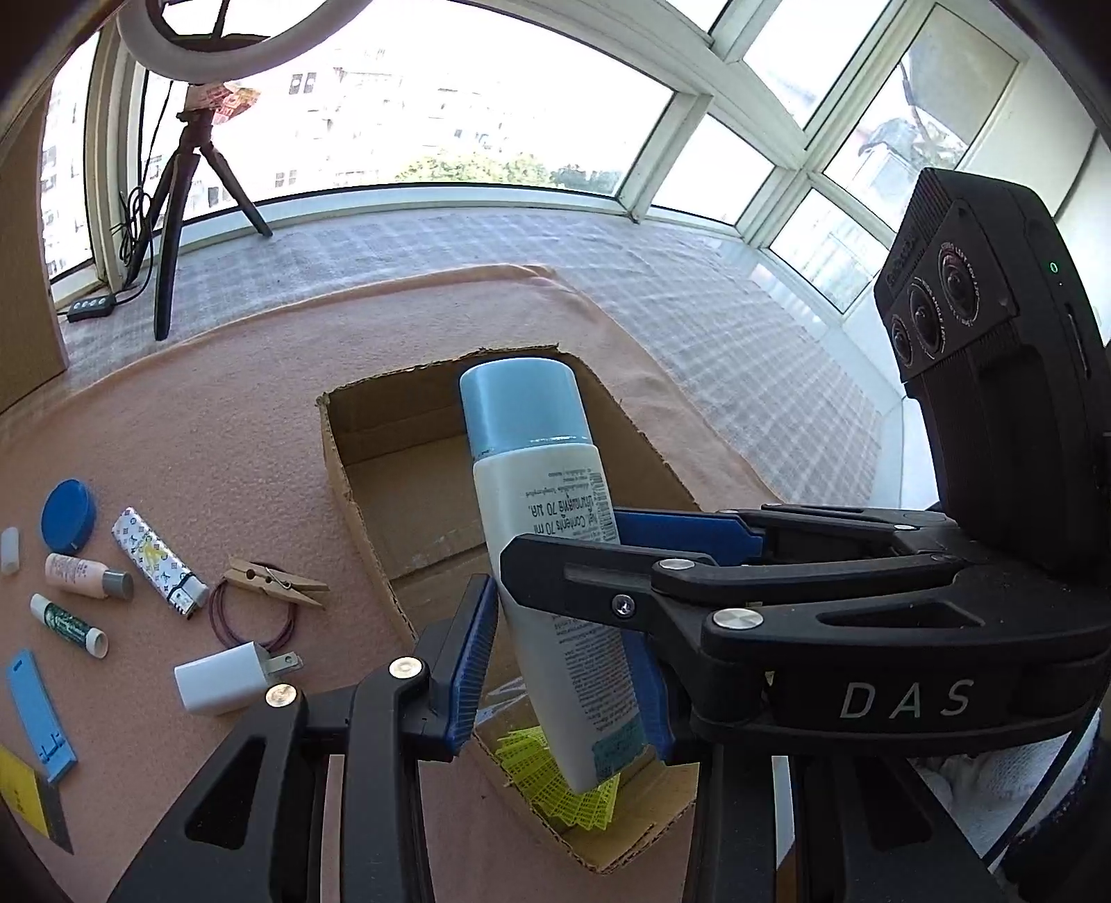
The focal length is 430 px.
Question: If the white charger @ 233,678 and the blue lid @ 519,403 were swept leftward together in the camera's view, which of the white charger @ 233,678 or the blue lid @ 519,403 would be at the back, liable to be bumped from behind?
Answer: The blue lid

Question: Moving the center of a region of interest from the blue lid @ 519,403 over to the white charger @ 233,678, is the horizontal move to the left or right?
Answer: Left

